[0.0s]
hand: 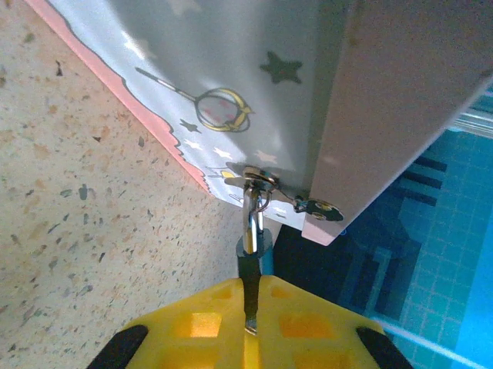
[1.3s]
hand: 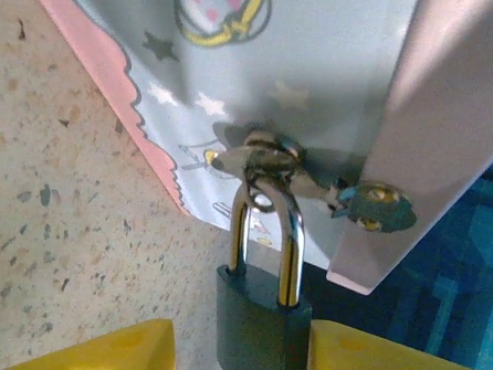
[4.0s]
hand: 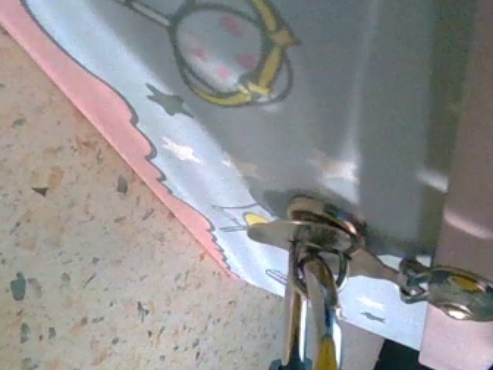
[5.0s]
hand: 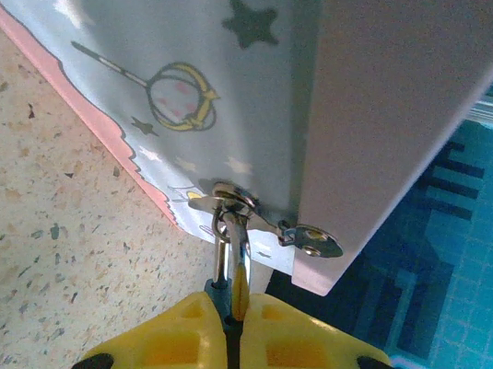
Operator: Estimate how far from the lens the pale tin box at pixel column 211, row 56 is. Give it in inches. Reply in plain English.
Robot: 2.0 inches.
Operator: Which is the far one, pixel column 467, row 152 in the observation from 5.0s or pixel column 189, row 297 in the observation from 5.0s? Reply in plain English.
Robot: Farther: pixel column 467, row 152 in the observation from 5.0s
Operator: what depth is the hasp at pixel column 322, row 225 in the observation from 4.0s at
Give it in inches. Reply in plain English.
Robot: Depth: 3.3 inches.
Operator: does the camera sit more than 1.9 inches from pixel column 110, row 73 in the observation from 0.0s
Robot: Yes.
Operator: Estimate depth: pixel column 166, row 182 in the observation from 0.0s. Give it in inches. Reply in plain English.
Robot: 5.1 inches or so.
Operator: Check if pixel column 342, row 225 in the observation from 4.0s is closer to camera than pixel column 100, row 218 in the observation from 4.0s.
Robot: Yes.
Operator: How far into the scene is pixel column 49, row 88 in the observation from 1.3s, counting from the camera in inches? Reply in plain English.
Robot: Approximately 3.2 inches.
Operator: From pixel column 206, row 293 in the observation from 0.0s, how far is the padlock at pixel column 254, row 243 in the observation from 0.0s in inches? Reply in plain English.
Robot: They're about 0.8 inches apart.
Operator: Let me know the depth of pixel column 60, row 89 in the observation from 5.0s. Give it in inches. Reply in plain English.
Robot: That's 3.1 inches.
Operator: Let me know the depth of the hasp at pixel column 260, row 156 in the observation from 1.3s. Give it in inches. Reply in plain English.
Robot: Maybe 3.1 inches.
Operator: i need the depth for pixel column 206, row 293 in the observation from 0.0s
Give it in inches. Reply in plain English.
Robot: Approximately 3.1 inches.
